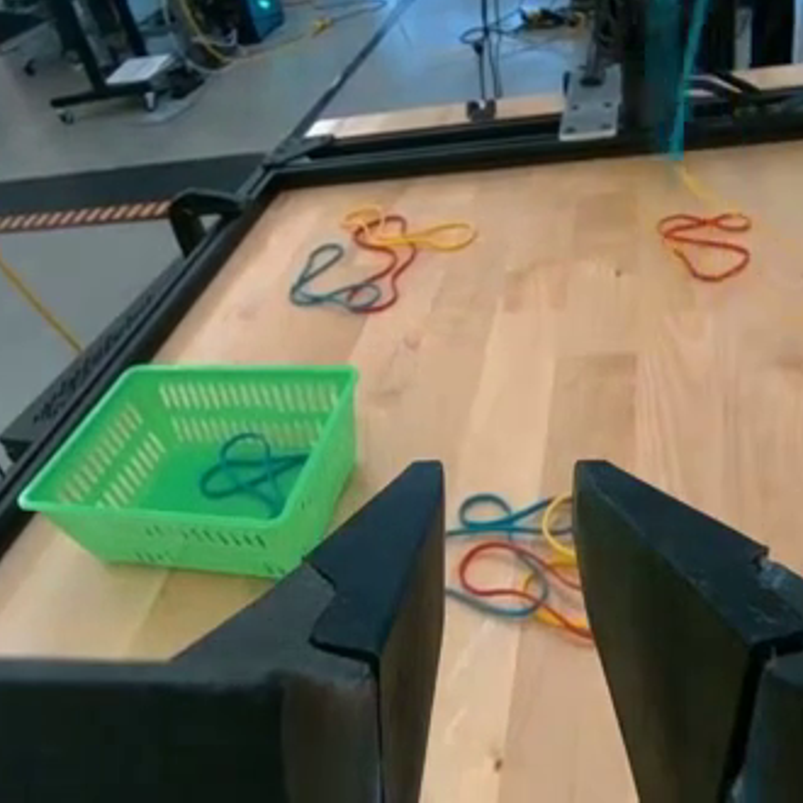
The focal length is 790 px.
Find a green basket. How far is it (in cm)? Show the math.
Location: (115, 487)
Edge pixels: (45, 467), (349, 472)
Size in the image = sqrt((349 - 45)^2 + (472 - 467)^2) = 304 px
True size ≈ 15.9 cm
Distance from the camera = focal length * true size / size in the image = 790 * 15.9 / 304 = 41.3 cm
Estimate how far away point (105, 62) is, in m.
4.288
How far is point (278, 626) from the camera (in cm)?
6.2
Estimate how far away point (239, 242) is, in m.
0.710
